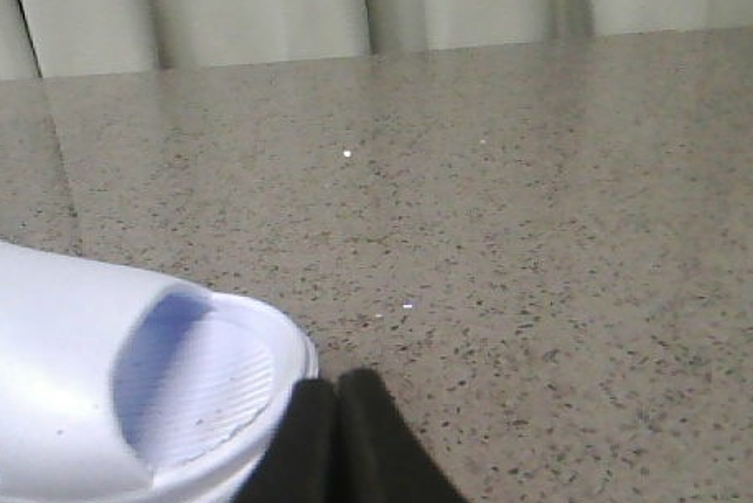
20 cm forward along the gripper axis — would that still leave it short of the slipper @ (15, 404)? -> Nope
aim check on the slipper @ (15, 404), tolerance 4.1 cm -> Nope
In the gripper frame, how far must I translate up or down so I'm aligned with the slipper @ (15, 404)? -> 4.0 cm down
